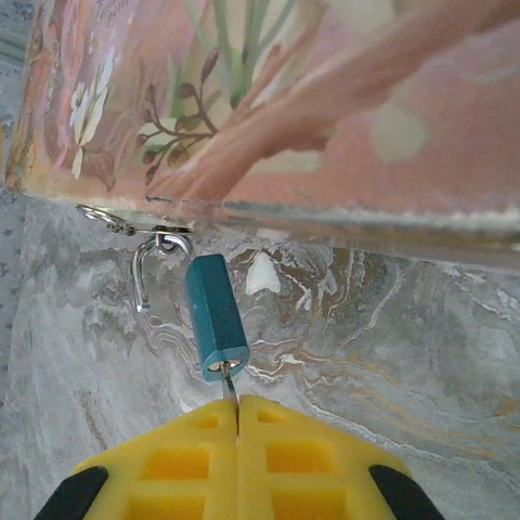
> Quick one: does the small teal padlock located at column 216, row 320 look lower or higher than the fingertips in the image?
Higher
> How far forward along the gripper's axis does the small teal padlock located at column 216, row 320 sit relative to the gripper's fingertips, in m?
Approximately 0.015 m
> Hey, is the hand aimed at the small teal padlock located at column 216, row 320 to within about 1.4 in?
Yes
